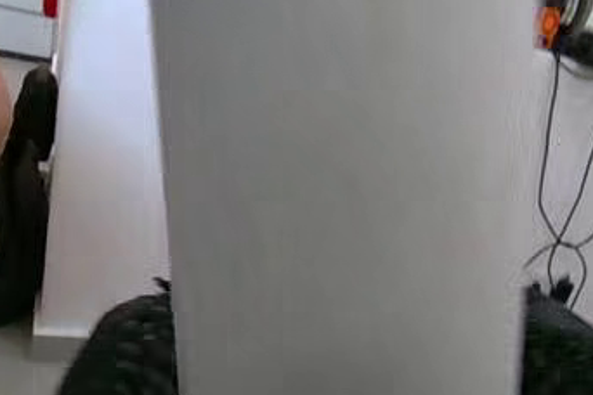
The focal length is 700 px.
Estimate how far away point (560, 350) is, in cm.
7.7
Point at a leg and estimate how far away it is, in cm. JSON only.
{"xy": [344, 267], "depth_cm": 5.9}
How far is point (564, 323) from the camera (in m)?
0.080
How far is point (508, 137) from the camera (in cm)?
6.1
